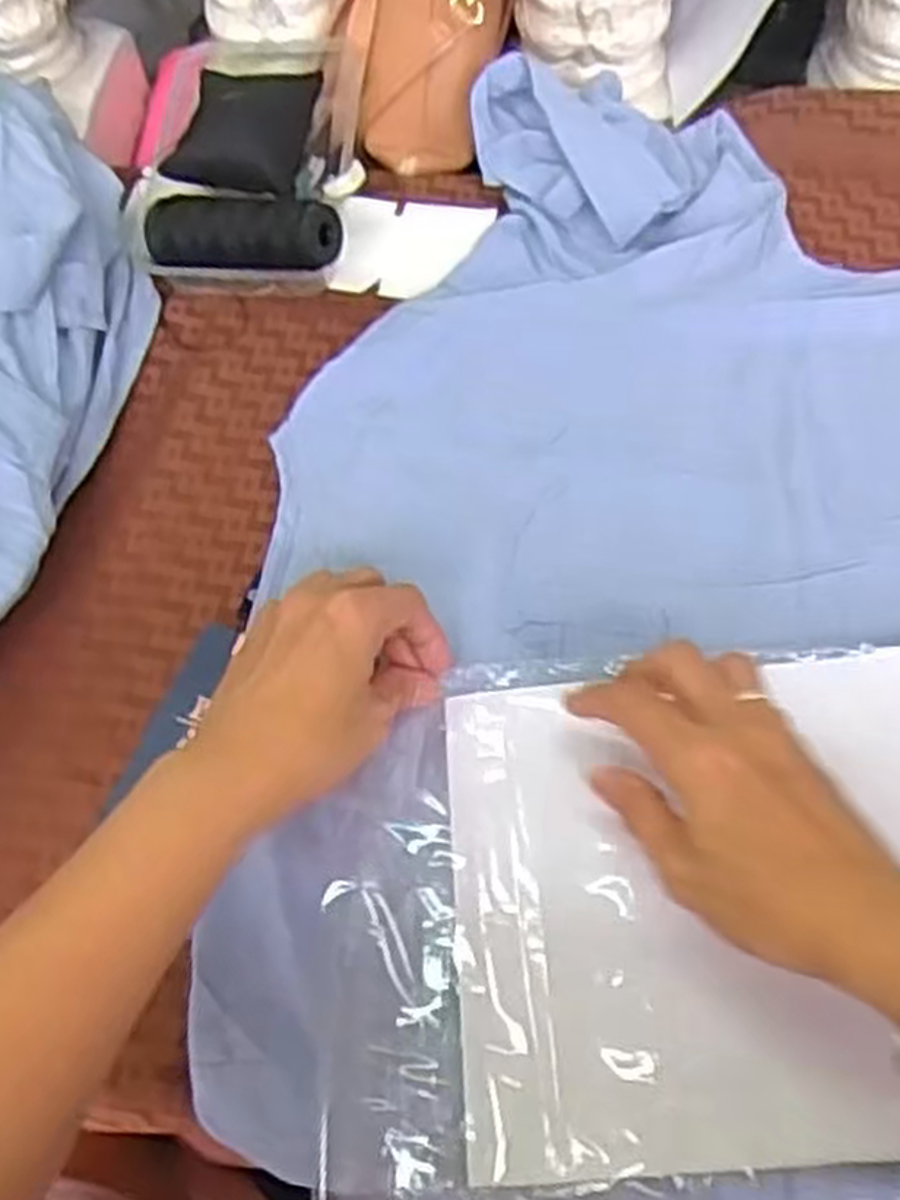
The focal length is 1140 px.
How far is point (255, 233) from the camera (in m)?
0.617
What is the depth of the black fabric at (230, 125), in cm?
68.7
